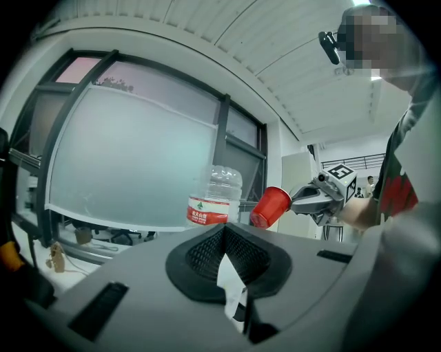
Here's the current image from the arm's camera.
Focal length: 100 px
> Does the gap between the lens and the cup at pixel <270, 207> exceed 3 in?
yes
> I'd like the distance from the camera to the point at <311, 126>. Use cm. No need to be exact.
190 cm from the camera.
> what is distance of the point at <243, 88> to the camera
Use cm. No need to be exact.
Somewhere near 119 cm.
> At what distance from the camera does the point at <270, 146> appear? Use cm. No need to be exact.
171 cm from the camera.
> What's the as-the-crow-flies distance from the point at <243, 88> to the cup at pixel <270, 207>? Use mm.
Around 1614 mm, point to point.
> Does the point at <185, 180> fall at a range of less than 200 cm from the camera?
yes
